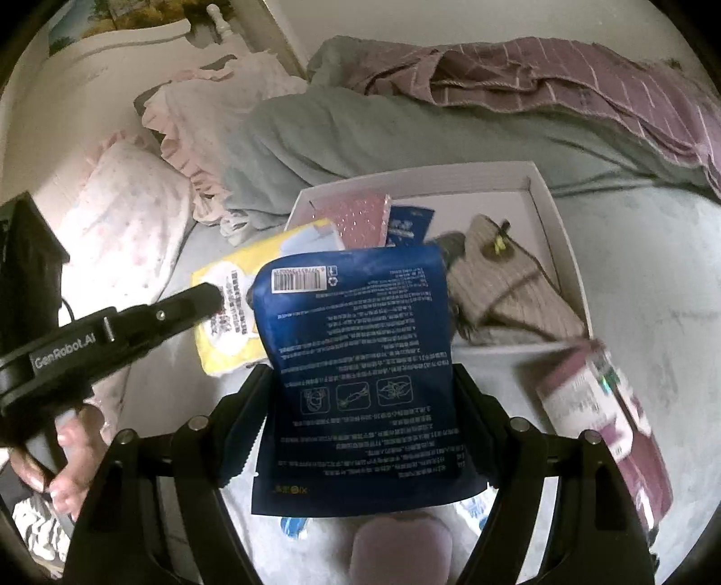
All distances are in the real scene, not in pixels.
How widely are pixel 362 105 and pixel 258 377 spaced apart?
337mm

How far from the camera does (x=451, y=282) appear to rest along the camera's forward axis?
176mm

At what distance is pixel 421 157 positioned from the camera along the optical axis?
0.26 meters

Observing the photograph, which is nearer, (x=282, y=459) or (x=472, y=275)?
(x=282, y=459)

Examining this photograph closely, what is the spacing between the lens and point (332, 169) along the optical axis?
0.31 metres

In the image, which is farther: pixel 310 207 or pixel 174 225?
pixel 174 225

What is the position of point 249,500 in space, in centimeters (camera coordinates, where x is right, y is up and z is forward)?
(-9.2, -17.3, 17.3)

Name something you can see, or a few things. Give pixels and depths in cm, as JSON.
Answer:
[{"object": "blue pouch", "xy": [360, 360], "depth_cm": 11.1}]

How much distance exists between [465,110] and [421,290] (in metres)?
0.23

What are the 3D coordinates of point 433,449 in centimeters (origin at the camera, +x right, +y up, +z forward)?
(2.8, -5.7, 9.0)

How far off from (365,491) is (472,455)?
0.135 ft

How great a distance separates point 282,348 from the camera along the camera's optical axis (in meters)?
0.12

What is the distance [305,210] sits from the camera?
0.31 m

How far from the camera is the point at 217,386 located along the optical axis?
10.26 inches

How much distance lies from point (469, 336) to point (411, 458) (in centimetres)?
9.9

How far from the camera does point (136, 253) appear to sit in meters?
0.42

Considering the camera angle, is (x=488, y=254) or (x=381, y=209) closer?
(x=488, y=254)

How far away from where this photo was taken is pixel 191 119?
49.1cm
